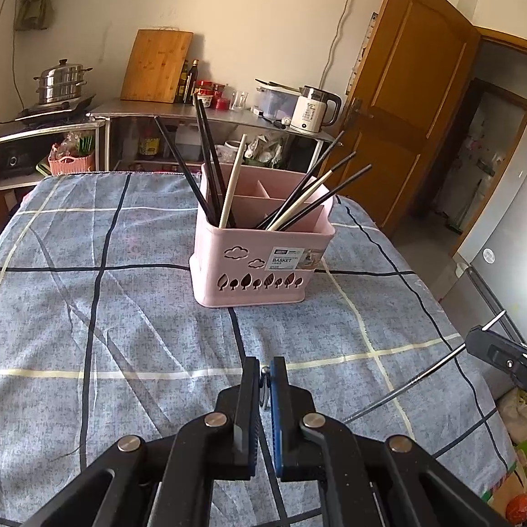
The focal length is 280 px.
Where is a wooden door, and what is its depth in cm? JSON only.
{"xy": [400, 125], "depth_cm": 129.6}
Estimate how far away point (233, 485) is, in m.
0.194
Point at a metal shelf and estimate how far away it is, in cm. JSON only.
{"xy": [187, 112], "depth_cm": 105.3}
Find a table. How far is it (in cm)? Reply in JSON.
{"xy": [42, 338], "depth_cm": 22.8}
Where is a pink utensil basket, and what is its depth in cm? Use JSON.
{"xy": [263, 258], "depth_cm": 30.3}
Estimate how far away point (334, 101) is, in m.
1.076
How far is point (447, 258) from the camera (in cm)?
248.0
